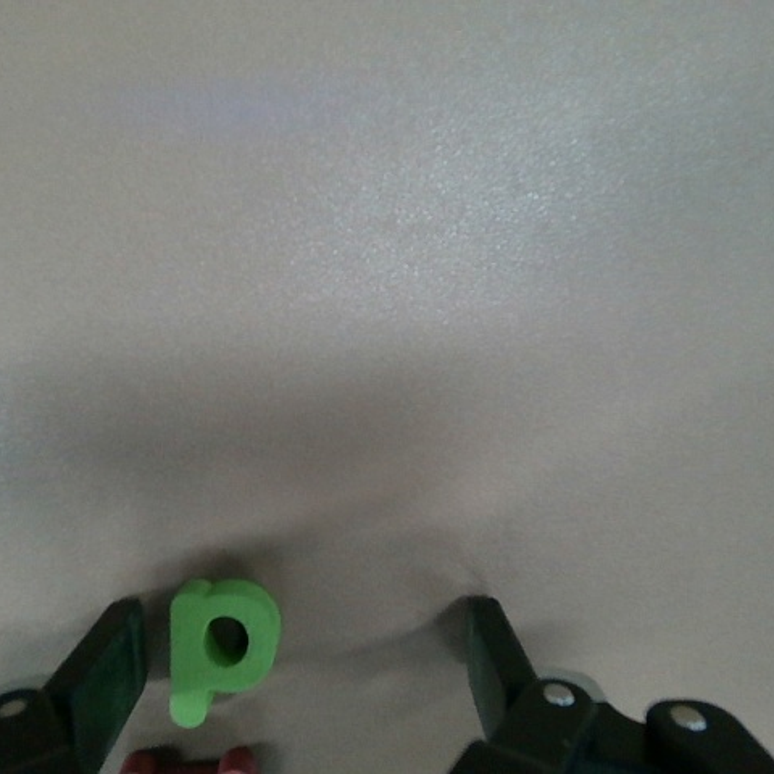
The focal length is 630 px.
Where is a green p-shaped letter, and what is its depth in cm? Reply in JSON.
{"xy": [207, 668], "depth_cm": 14.0}
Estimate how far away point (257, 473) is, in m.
0.14
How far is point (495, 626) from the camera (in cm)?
13.5
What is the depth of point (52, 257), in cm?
13.7
